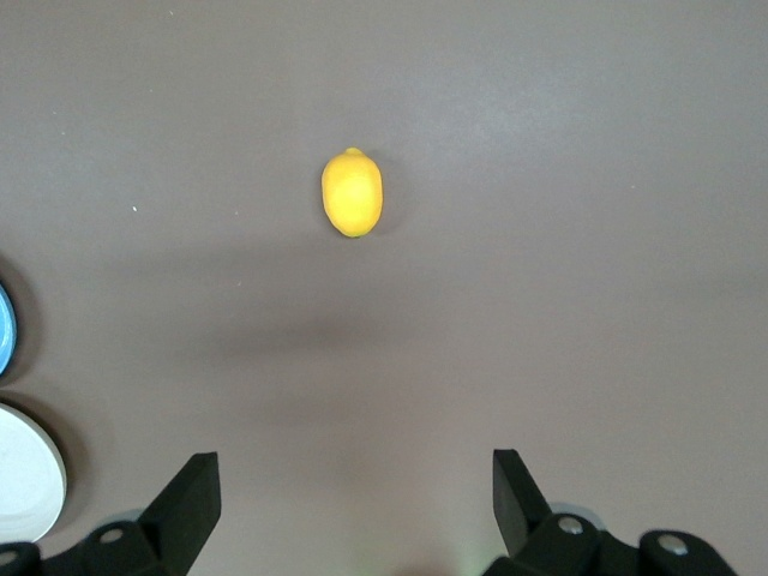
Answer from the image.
closer to camera (the lemon at (353, 198) vs the blue plate at (6, 311)) ... The lemon
width (the lemon at (353, 198)) ... 0.059 m
object length the lemon at (353, 198) ... 0.091 m
Euclidean the blue plate at (6, 311)–the lemon at (353, 198) ... 0.429 m
